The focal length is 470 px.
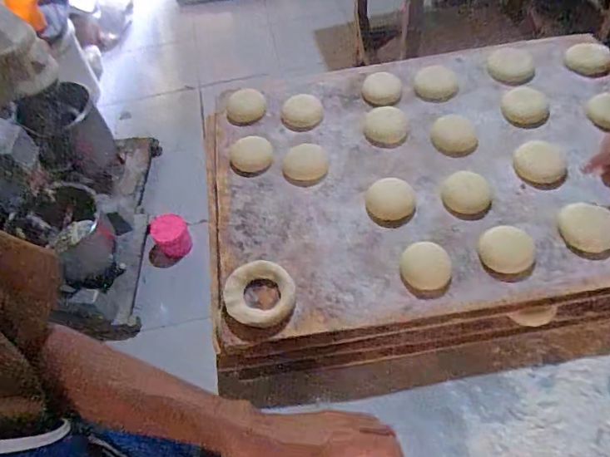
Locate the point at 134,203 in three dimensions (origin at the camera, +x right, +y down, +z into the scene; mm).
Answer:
(-697, -104, 1929)

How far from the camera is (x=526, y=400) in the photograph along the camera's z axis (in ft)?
1.66

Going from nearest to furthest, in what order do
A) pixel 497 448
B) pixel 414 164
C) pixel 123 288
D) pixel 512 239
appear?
pixel 497 448 < pixel 512 239 < pixel 414 164 < pixel 123 288

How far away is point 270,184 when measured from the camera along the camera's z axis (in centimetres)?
64.1

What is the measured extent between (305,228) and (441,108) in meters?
0.28

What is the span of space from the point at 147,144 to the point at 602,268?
200.6cm

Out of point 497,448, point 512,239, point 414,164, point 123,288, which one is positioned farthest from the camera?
point 123,288

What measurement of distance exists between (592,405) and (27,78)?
1.76m

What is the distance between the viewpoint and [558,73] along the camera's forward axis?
0.70m

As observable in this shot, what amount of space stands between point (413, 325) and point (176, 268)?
1.41 m

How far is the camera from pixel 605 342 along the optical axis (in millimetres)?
542

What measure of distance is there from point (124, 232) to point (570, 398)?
5.196 ft

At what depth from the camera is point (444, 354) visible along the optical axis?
55.6 cm

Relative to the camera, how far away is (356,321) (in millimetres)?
513

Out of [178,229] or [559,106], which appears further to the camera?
[178,229]

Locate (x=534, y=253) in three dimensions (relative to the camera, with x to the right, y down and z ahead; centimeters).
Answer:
(26.0, 2.9, 53.3)

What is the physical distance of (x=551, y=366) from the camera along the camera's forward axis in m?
0.53

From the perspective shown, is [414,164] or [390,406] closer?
[390,406]

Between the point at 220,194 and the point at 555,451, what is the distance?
0.48 metres

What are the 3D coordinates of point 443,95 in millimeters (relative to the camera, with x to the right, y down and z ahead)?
(207, -199, 701)

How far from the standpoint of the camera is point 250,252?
0.57m

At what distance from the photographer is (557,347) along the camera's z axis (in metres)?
0.55
